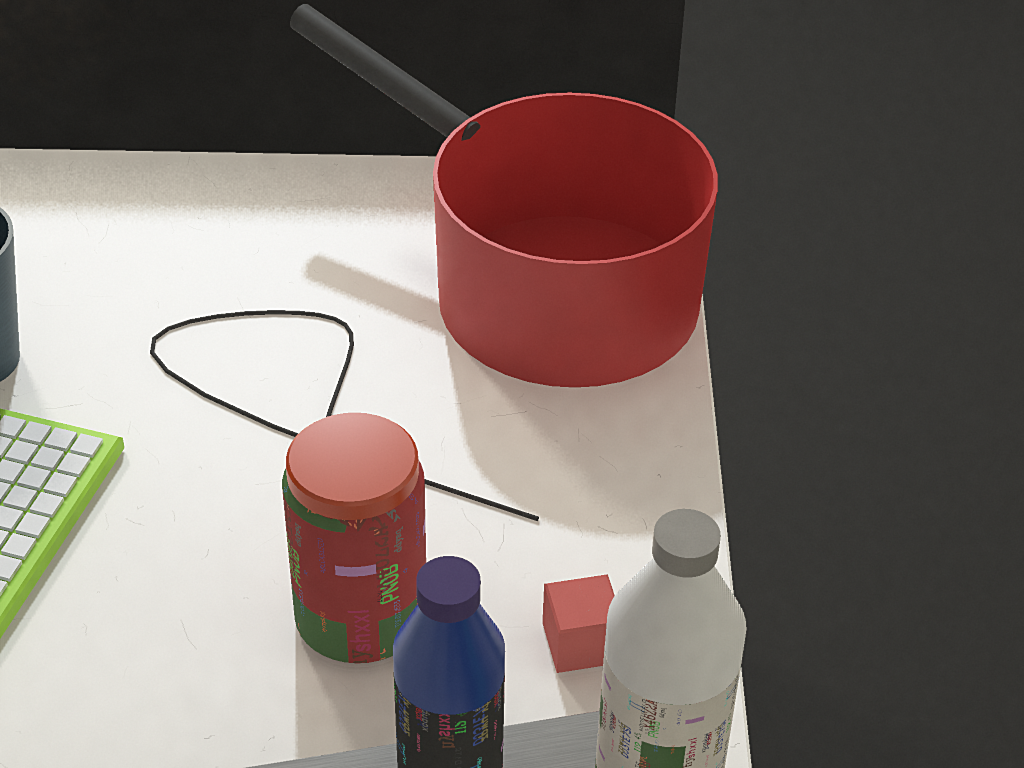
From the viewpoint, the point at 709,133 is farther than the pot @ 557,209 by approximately five feet.
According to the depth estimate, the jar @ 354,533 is three feet from the camera.
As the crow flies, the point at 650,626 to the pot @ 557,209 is two feet.
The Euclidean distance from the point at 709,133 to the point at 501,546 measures six feet.
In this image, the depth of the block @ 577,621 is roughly four feet.
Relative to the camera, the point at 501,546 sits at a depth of four feet.
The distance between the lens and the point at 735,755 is four feet.
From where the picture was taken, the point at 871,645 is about seven feet away.
